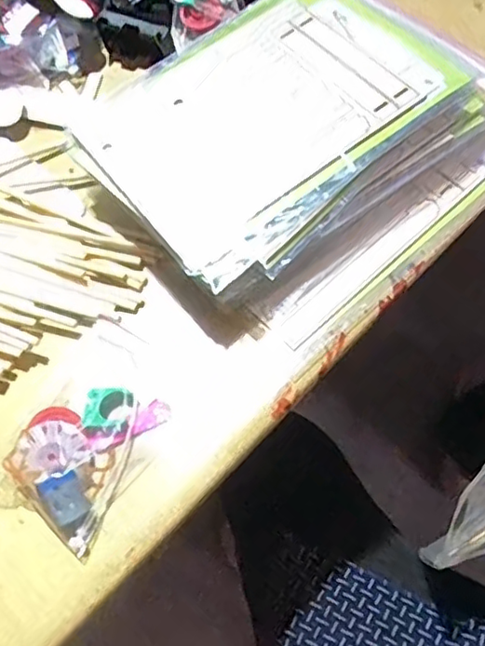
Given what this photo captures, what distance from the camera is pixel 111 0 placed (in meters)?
0.473

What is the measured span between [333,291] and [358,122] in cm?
10.3

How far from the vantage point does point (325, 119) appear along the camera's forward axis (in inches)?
14.67

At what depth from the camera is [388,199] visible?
38.7 centimetres

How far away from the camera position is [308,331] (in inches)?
14.40

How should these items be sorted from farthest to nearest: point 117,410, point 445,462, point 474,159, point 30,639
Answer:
point 445,462
point 474,159
point 117,410
point 30,639

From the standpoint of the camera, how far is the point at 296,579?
1.618 feet

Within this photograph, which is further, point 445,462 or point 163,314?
point 445,462

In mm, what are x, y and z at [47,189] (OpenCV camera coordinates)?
(-133, -91, 427)

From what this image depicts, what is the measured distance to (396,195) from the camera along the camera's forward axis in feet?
1.278

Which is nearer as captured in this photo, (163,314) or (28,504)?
(28,504)

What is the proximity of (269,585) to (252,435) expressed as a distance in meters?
0.227

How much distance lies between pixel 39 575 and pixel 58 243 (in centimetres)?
19.9

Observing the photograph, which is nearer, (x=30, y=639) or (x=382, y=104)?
(x=30, y=639)

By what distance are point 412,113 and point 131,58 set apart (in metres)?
0.232

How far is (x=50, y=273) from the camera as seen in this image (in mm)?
391

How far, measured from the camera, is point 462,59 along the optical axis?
0.390 meters

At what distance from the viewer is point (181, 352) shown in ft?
1.221

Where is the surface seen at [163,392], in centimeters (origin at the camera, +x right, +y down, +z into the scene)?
(-4.6, 4.0, 36.1)

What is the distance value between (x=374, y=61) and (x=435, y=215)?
10.4cm

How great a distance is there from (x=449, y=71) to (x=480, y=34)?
12.6cm

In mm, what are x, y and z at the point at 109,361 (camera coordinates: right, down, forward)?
(-79, 23, 370)

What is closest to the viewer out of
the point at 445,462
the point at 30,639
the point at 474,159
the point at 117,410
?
the point at 30,639
